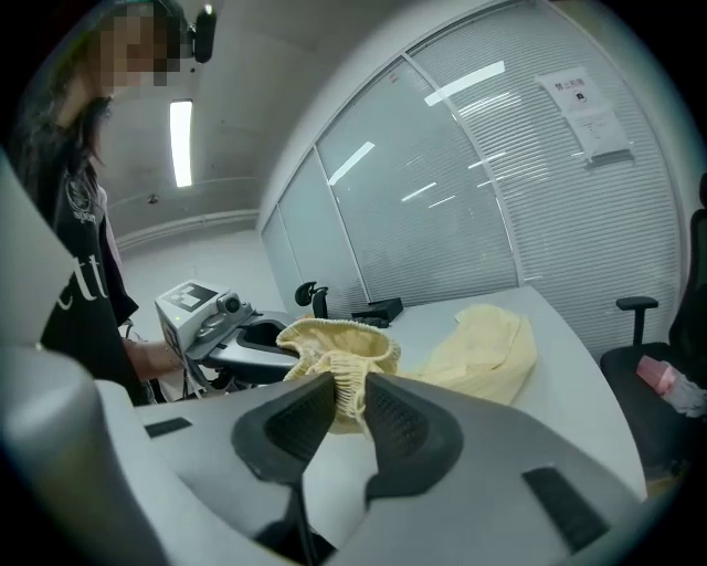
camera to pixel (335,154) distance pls 117.4 centimetres.
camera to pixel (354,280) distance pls 147.3 centimetres.
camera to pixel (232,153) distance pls 191.3 centimetres.
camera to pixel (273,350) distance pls 13.5 centimetres.
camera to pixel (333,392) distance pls 10.1 centimetres.
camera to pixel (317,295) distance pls 108.9 centimetres.
